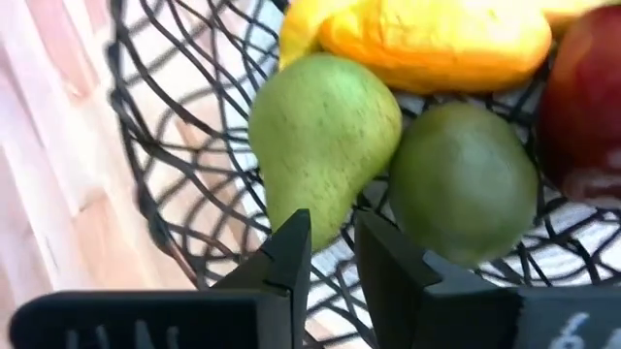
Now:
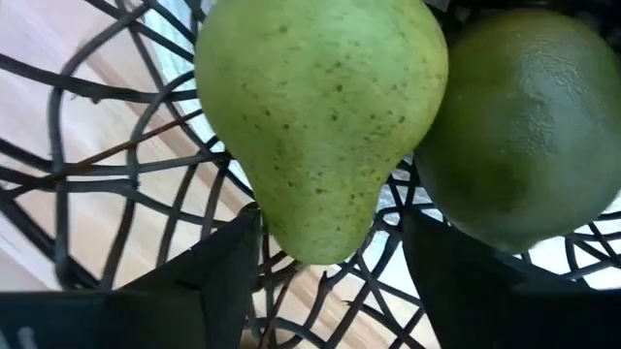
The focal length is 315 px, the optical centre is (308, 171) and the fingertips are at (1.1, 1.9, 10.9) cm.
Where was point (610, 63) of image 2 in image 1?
[509, 132]
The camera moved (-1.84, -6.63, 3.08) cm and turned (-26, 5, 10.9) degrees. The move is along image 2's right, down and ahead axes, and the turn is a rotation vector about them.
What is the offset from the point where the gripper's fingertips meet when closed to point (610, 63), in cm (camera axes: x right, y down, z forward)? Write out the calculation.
Match in image 1: (509, 132)
Lens distortion: small
Corrected for the turn = (509, 132) rotated by (26, -5, -10.9) degrees = (482, -71)
Disparity in y = -71 - 63 = -134 px
Pixels from centre = -71 - 171 = -242 px
Depth = (focal length * move down - pixels from centre * move ahead) / disparity = (315 * (-6.63) - (-242) * 3.08) / (-134) = (-2088.45 - (-745.36)) / (-134) = -1343.09 / (-134) = 10.0 cm
Right of the camera = (x - centre x) * depth / focal length = (610 - 308) * 10.0 / 315 = 9.6 cm
Down from the camera = (y - centre y) * depth / focal length = (63 - 171) * 10.0 / 315 = -3.4 cm
From the fingertips = (right, down, depth) - fingertips = (9.6, -3.4, 10.0) - (1.1, 1.9, 10.9) = (8.5, -5.3, -0.9) cm
Between the fingers? no
